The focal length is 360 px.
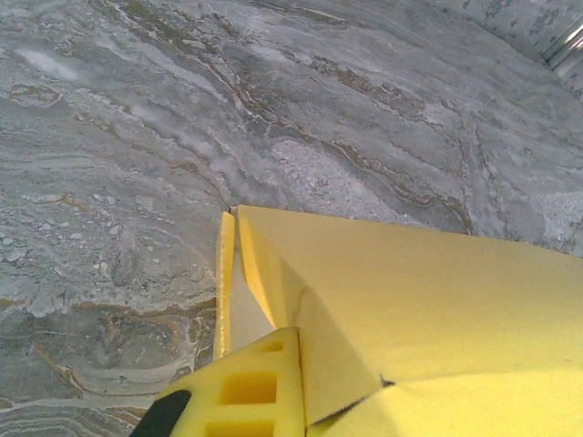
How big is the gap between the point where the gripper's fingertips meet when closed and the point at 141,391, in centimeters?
8.4

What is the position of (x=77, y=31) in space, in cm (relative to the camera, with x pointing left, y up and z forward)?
(13.7, 11.8, 22.2)

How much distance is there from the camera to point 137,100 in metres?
0.212

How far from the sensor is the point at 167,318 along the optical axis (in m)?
0.157

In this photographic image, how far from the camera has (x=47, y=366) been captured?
0.432 feet

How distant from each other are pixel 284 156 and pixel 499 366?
0.189 m

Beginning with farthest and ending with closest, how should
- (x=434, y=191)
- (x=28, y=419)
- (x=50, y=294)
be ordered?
(x=434, y=191) → (x=50, y=294) → (x=28, y=419)

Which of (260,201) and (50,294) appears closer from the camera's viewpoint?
(50,294)

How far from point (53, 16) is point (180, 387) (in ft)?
0.840

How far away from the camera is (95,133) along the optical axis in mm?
190

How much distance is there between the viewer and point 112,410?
0.133m

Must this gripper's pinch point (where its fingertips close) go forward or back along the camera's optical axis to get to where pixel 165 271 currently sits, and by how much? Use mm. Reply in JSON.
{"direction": "forward", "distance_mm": 74}

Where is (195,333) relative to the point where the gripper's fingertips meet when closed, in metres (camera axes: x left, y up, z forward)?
(0.046, -0.016, 0.065)

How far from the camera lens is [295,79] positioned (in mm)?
285

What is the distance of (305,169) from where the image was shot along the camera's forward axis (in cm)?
23.8

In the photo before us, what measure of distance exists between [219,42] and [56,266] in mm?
203

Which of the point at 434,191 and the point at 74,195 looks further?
the point at 434,191

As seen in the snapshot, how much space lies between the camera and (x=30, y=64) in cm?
19.6

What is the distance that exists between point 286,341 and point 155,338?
0.092 m

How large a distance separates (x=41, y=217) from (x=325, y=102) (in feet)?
0.687

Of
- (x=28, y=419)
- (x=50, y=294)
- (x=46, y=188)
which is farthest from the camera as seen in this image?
(x=46, y=188)

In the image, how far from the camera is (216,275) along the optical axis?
176mm

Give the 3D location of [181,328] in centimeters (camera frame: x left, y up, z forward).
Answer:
(5.0, -4.8, 15.7)

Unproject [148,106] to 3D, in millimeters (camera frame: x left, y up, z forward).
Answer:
(88, 68, 214)

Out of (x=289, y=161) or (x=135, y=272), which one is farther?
(x=289, y=161)

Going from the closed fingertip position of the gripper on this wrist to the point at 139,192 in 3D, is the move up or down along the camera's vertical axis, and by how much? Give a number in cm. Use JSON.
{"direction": "up", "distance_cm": 4.9}

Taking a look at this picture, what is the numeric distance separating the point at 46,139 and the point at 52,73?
4.9cm
